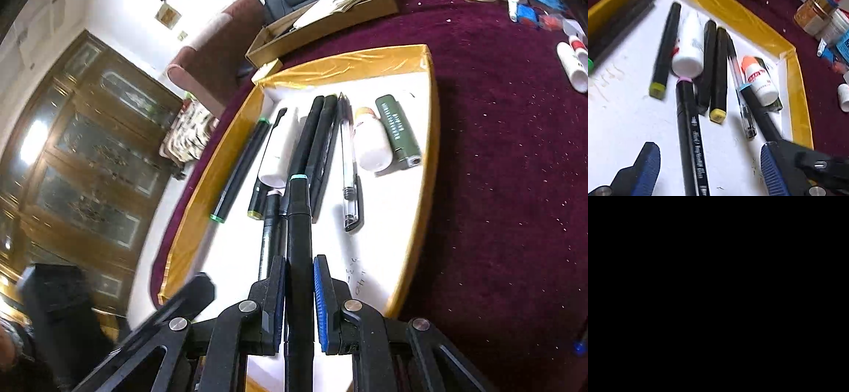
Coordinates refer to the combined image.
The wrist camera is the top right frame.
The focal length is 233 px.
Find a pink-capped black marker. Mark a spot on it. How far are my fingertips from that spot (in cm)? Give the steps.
Where the fingertips would meet: at (709, 148), depth ≈ 13.1 cm
Pink-capped black marker: at (693, 152), depth ≈ 16.1 cm
Forward = object depth − fingertip depth = 16.1 − 13.1 = 3.0 cm
Right of the fingertips ≈ -1.1 cm
Down from the fingertips ≈ 1.2 cm
Straight-line distance = √(forward² + right² + down²) = √(3.0² + (-1.1)² + 1.2²) = 3.4 cm
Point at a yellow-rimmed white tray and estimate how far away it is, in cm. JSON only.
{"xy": [797, 81], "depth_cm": 28.2}
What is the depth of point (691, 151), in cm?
16.1
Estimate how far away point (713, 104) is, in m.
0.21
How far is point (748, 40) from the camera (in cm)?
33.1
